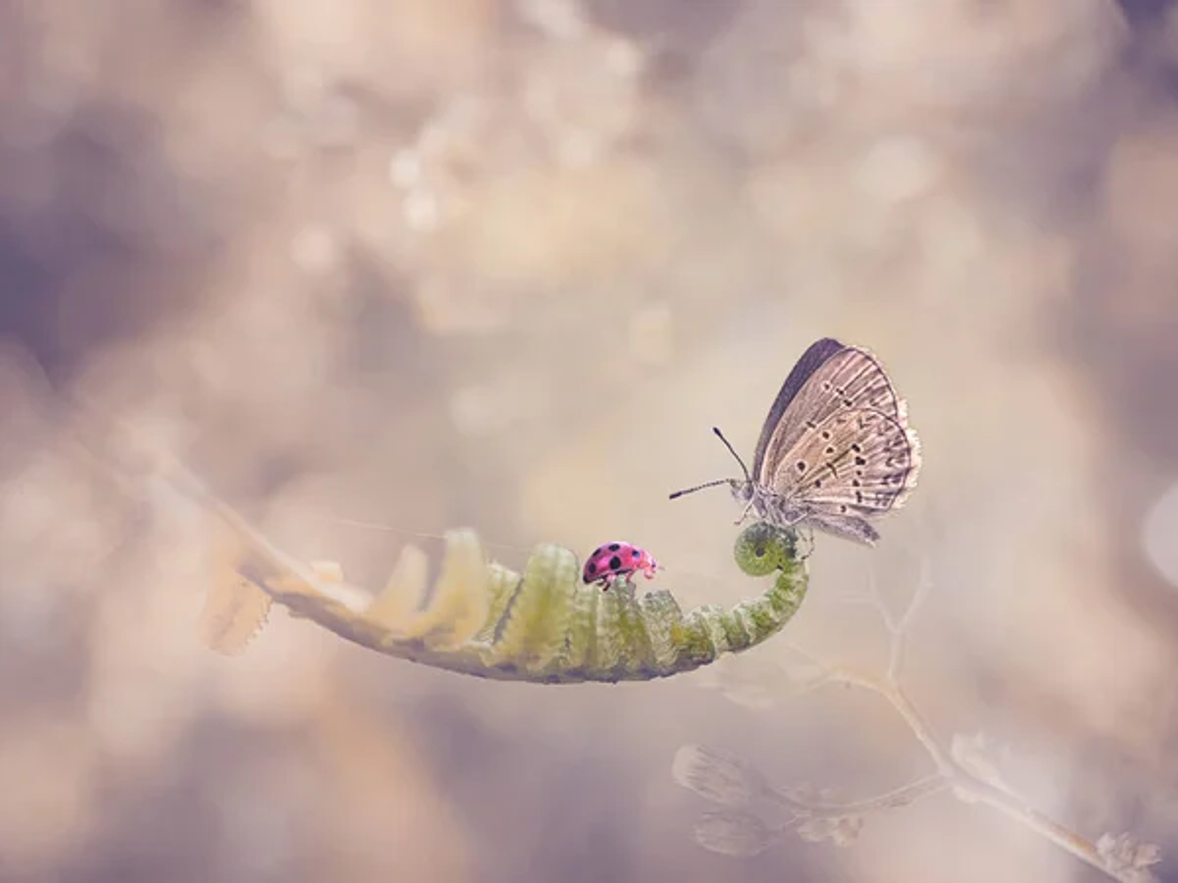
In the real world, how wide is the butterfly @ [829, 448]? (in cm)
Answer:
~1.5 cm.
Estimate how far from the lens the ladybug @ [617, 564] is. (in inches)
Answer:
~4.3 in.
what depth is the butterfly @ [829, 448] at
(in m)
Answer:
~0.112 m.
